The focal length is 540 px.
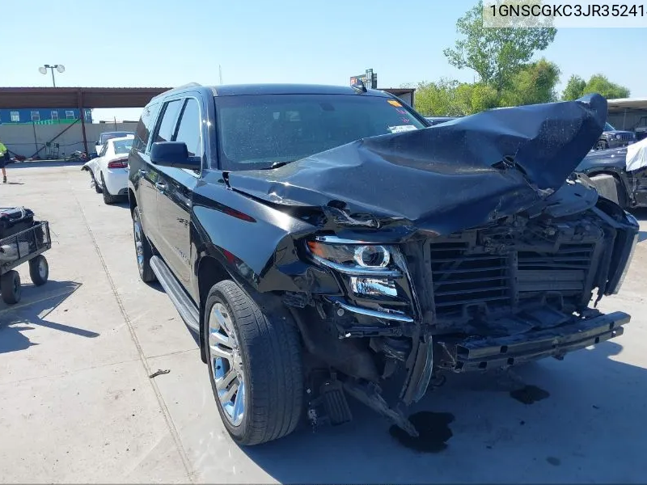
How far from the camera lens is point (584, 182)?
3.43 m

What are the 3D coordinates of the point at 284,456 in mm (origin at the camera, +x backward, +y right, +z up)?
(-2996, -217, -1185)

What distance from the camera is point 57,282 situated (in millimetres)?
6408

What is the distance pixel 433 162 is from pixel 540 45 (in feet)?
214

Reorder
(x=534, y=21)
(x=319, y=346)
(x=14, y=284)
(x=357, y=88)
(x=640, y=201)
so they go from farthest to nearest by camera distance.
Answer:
(x=534, y=21), (x=640, y=201), (x=14, y=284), (x=357, y=88), (x=319, y=346)

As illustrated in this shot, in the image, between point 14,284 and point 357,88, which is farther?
point 14,284

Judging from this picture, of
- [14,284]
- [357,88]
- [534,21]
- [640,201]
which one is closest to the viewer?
[357,88]

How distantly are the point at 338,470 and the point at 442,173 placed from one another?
1643 millimetres

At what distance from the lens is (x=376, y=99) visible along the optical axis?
4.45 meters

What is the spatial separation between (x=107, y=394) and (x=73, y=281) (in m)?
3.16

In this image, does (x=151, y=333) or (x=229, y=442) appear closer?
(x=229, y=442)

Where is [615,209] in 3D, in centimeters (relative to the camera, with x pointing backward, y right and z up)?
(-329, 179, 20)

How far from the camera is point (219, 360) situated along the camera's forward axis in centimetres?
324

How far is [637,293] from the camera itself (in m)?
5.49

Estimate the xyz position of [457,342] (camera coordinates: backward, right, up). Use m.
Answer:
(-2.53, 0.63, -0.47)

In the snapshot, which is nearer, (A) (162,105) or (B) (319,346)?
(B) (319,346)

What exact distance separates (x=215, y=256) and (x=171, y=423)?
1138mm

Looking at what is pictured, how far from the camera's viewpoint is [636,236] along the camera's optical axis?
10.4ft

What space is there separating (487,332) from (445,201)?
0.71m

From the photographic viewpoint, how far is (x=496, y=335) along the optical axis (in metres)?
2.62

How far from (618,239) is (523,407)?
1.19 meters

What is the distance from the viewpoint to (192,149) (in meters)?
3.84

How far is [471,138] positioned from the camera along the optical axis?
2795 millimetres
